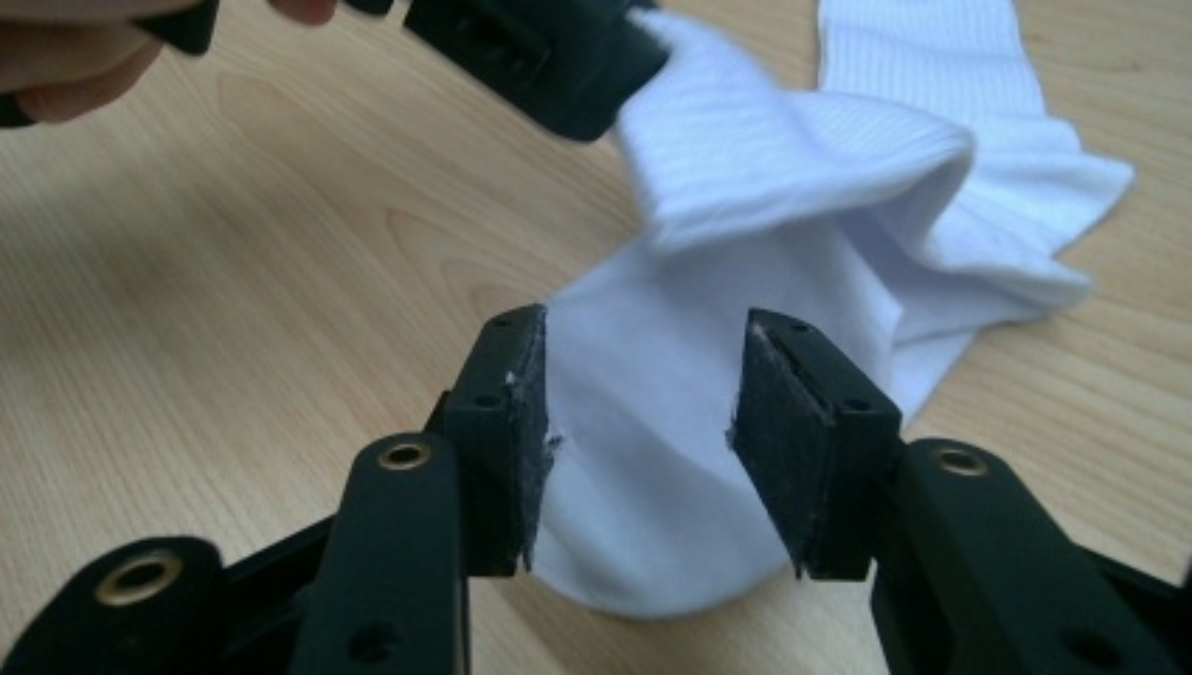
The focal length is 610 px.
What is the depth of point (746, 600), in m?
0.116
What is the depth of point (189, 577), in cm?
5.5
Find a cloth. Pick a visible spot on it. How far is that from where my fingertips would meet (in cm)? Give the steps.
Where the fingertips would meet: pixel (643, 372), depth ≈ 11.2 cm
Cloth: pixel (808, 184), depth ≈ 8.8 cm
Forward = object depth − fingertip depth = 8.8 − 11.2 = -2.4 cm
Right of the fingertips ≈ 2.2 cm
Down from the fingertips ≈ -2.9 cm
Total distance = √(forward² + right² + down²) = √((-2.4)² + 2.2² + (-2.9)²) = 4.4 cm
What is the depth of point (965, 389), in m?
0.140
